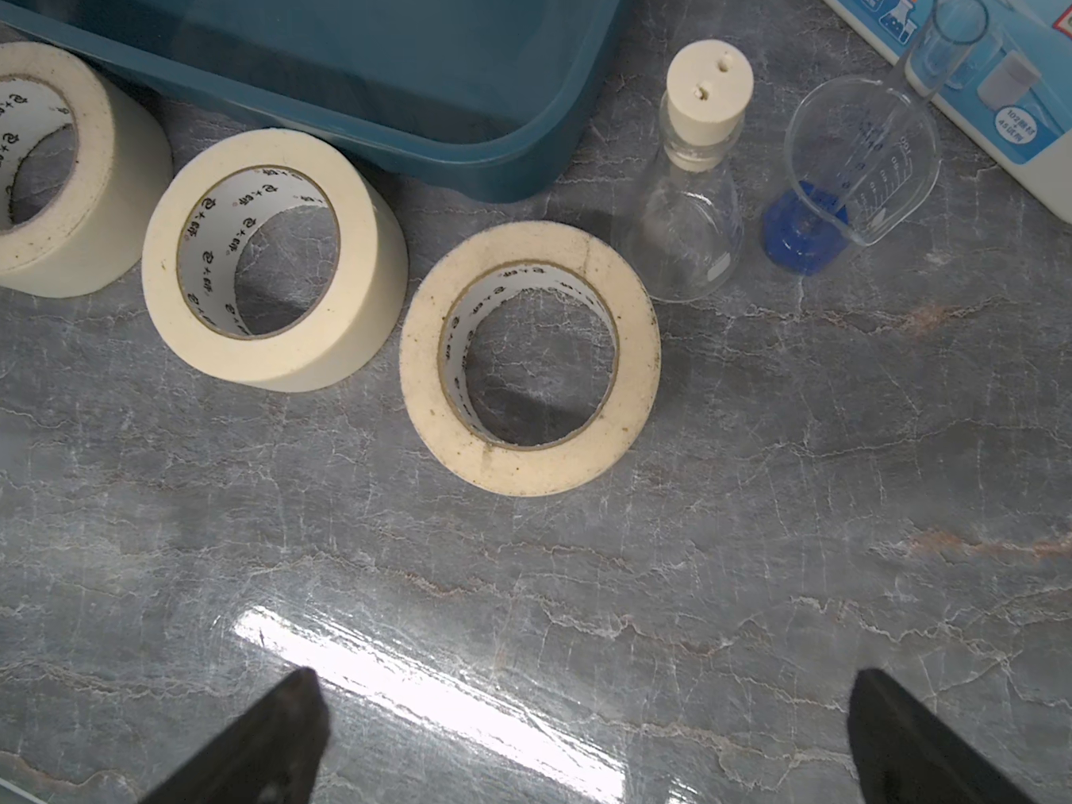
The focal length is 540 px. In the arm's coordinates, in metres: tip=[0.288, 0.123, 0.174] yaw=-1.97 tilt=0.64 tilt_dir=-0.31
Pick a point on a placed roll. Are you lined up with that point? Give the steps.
Placed roll: pixel (529, 255)
Going straight down, the gripper lands at: (607, 574)
Error right in the image ≈ -0.034 m
Error up in the image ≈ 0.135 m
Image right, in the arm's axes = (cos(yaw), sin(yaw)) = (cos(-1.97), sin(-1.97)) = (-0.389, -0.921)
Image up, in the arm's axes = (-sin(yaw), cos(yaw)) = (0.921, -0.389)
Move = error right · image right + error up · image up = -0.034 · (-0.389, -0.921) + 0.135 · (0.921, -0.389) = (0.138, -0.021) m
Goal = tip + move = (0.288, 0.123) + (0.138, -0.021) = (0.426, 0.102) m
Distance to move = √(0.138² + (-0.021)²) = 0.140 m
Lined up (within 0.02 m)? 0.140 ≥ 0.02, so no
